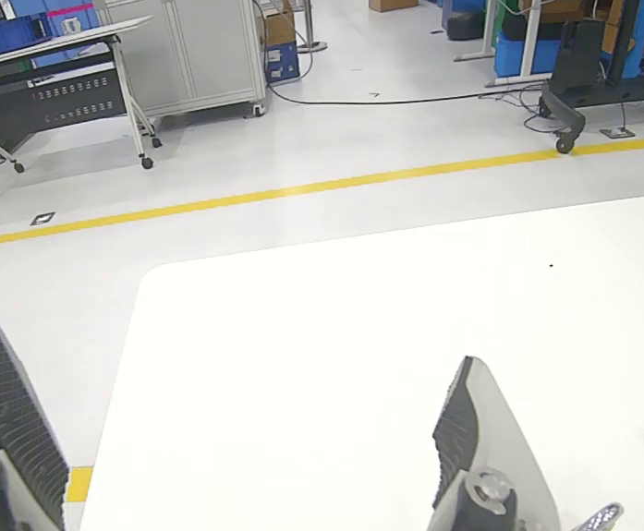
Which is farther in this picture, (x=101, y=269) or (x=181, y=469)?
(x=101, y=269)

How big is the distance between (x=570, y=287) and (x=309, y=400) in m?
0.27

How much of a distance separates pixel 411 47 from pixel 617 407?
13.785 feet

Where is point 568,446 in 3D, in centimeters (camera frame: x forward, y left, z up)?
(30.5, -16.7, -12.2)

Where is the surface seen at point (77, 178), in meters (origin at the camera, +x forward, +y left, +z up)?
(2.754, 1.575, 0.580)

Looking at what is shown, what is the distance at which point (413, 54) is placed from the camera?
3894mm

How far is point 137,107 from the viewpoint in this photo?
2949 millimetres

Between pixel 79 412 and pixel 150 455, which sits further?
pixel 79 412

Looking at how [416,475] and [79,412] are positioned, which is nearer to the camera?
[416,475]

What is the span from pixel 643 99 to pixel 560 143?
54.9 centimetres

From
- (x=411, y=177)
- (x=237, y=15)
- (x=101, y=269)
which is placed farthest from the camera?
(x=237, y=15)

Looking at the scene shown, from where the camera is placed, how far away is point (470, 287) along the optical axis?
0.44 metres

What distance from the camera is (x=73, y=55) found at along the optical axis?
107.31 inches

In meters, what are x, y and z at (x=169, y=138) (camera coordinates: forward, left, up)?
(3.108, 1.058, 0.891)

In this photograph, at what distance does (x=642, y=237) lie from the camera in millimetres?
488

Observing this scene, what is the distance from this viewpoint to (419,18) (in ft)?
15.96

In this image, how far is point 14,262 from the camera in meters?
2.01

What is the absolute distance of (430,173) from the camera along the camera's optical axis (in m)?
2.33

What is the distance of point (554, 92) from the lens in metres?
2.61

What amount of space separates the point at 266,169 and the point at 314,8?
4005 mm

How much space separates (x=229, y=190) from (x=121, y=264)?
28.91 inches

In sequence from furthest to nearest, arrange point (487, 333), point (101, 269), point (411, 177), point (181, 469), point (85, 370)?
point (411, 177), point (101, 269), point (85, 370), point (487, 333), point (181, 469)

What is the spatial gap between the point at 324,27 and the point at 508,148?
10.787 feet
